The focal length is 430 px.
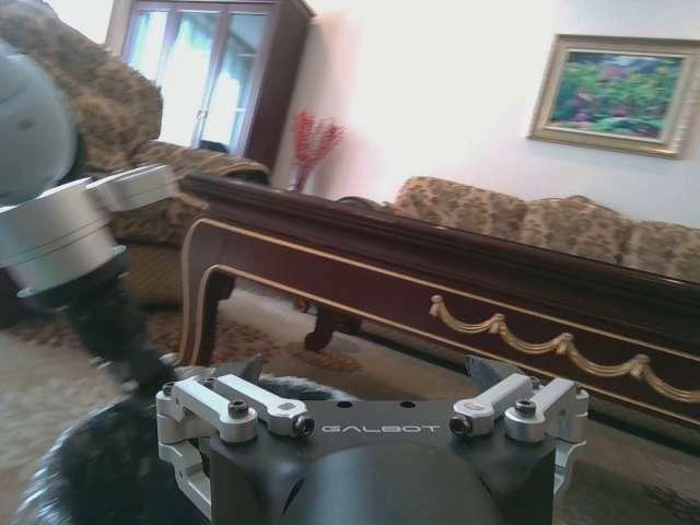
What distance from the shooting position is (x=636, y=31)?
2475 mm

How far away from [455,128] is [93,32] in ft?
9.63

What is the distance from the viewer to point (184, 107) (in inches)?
130.99

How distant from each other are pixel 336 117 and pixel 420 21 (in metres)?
0.88

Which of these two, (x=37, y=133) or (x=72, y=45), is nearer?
(x=37, y=133)

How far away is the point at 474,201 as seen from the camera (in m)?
2.50

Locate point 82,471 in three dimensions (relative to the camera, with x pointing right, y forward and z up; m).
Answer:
(-0.191, 0.310, -0.151)

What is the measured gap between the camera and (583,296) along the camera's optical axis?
0.69 meters

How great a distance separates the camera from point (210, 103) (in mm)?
3197

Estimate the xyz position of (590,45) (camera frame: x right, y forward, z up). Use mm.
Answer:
(1473, 2549, 1325)

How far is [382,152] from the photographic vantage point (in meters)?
3.06

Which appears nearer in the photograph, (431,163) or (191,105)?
(431,163)

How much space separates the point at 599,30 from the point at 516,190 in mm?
1055

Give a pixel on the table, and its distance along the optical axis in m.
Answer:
(459, 275), 0.765 m

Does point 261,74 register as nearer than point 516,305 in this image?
No

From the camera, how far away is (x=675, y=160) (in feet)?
7.78

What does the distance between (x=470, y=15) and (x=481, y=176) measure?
110.2 centimetres

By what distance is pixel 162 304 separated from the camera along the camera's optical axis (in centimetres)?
157.7
